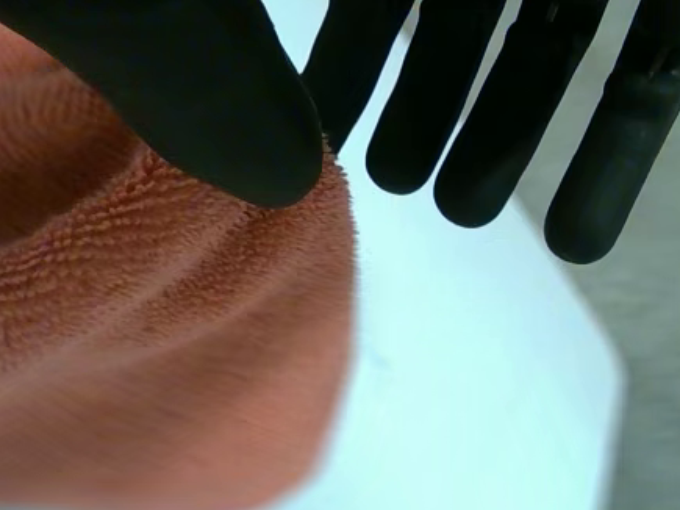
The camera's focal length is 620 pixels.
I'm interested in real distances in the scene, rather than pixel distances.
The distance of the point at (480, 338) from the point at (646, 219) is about 28.8 centimetres.
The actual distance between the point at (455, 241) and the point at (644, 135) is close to 44.4 centimetres.
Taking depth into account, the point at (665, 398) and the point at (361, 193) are 49.2 centimetres apart.
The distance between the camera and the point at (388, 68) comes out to 63.7 centimetres.
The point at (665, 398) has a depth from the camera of 71.2 centimetres.
